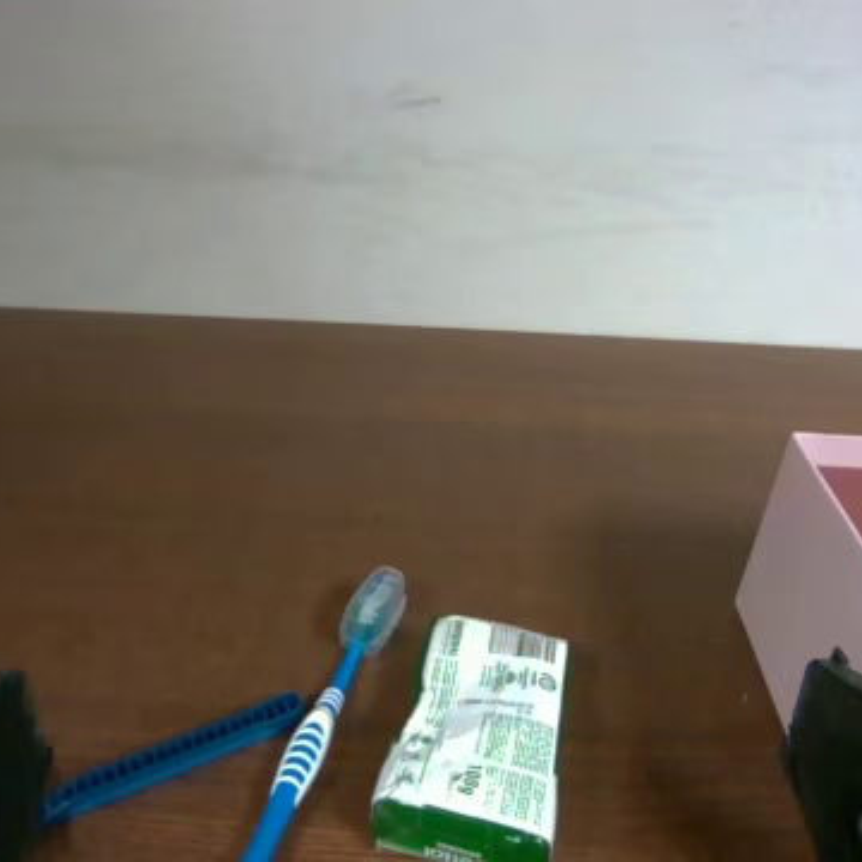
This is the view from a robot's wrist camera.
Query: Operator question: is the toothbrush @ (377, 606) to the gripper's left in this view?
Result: yep
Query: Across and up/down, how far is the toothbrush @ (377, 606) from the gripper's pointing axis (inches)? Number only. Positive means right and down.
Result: [-0.7, 5.3]
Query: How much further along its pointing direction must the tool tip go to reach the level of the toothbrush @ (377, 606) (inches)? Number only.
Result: 7.3
